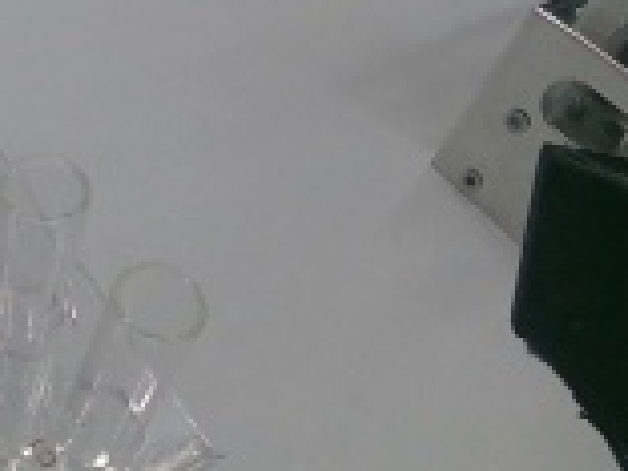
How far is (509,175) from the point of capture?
32.1 centimetres

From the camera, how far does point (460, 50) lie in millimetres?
397

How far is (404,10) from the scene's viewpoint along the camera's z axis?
0.403 m

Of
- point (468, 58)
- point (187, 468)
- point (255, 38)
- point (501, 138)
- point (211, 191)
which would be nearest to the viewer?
point (187, 468)

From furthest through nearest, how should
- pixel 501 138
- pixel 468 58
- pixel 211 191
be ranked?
pixel 468 58, pixel 501 138, pixel 211 191

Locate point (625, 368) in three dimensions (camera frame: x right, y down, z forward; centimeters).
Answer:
(2.8, 1.2, 9.3)

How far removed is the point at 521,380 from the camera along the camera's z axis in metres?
0.291

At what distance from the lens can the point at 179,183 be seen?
29.0cm

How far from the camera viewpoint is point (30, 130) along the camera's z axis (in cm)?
28.1

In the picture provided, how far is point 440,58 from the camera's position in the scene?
38.9cm

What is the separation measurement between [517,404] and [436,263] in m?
0.052

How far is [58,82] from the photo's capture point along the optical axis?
0.984ft

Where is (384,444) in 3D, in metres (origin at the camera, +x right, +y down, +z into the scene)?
(0.018, 0.058, 0.258)

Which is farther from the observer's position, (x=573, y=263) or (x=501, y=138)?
(x=501, y=138)

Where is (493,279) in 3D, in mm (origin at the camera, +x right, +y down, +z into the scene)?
(57, 14, 314)

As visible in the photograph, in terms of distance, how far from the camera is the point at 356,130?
0.339 metres

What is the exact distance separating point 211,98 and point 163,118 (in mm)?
24

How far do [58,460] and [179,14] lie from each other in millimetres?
240

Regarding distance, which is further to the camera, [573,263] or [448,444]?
[448,444]

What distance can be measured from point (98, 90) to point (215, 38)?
0.204ft

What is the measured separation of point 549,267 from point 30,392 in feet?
0.304

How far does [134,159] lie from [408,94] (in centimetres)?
12.5

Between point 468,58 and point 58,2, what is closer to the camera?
point 58,2
